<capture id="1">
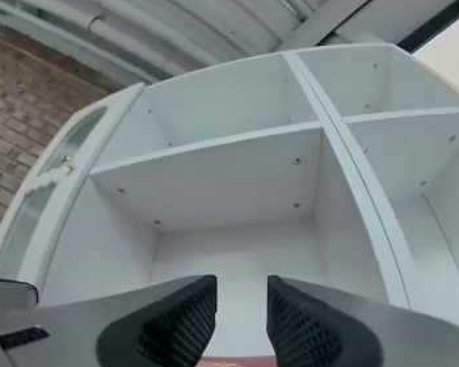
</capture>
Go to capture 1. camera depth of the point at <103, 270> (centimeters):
32
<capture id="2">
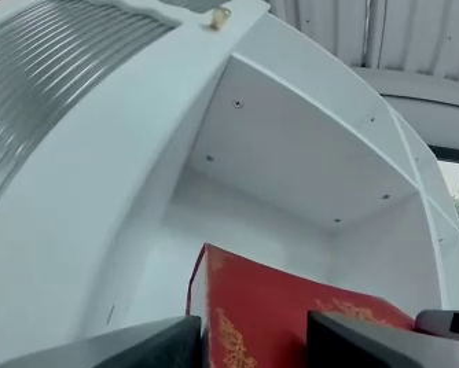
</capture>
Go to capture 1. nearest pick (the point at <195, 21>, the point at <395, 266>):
point at <395, 266>
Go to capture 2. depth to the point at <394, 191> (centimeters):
33
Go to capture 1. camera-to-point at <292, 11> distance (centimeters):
112
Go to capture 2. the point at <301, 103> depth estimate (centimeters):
26
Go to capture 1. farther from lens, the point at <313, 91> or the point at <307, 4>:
point at <307, 4>
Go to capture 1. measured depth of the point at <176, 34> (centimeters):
96
